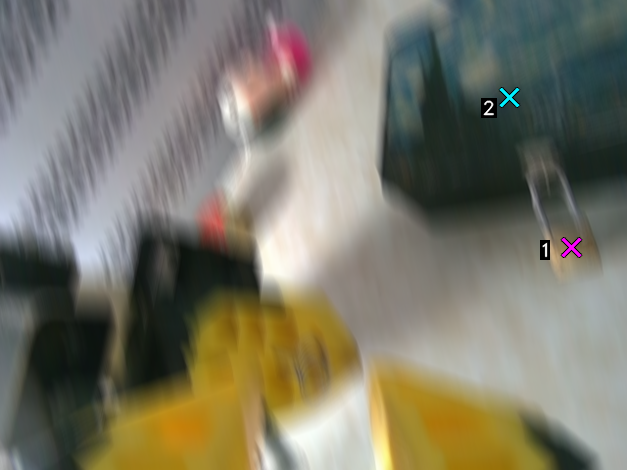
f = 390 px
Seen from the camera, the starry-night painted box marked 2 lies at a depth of 28cm.
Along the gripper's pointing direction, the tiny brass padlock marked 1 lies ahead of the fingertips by 18cm.
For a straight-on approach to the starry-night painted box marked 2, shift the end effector 14cm right and 4cm up.
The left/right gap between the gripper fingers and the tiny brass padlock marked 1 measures 19cm right.
